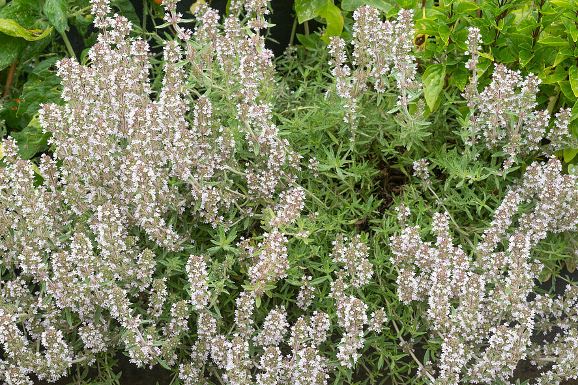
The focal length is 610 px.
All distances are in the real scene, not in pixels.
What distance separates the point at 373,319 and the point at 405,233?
298 millimetres

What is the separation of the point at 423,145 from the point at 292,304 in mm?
786

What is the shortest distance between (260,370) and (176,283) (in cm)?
43

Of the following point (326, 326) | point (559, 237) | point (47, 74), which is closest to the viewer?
point (326, 326)

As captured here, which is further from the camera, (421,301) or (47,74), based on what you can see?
(47,74)

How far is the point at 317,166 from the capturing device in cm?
216

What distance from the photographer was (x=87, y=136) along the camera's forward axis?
2.00 meters

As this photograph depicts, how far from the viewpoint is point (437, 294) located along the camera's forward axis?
1.82 meters

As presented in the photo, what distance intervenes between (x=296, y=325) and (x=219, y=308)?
0.40 meters

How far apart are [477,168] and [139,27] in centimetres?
176

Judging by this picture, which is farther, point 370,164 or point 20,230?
point 370,164

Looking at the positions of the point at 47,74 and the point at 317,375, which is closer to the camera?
the point at 317,375

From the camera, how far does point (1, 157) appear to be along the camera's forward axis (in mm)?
2443

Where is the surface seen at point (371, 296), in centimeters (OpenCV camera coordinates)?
(28, 36, 212)

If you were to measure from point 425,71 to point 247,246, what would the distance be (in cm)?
99

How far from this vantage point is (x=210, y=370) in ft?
6.83

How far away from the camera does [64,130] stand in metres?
2.02

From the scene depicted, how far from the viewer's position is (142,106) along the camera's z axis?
2.08m

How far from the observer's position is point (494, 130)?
2154mm

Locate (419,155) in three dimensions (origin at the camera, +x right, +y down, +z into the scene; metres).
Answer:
(0.51, -0.14, 2.38)

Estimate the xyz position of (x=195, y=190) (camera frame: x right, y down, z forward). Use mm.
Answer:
(-313, -8, 2018)

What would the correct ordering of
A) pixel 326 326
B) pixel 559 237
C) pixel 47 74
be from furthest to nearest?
pixel 47 74, pixel 559 237, pixel 326 326

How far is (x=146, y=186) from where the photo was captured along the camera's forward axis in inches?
72.4
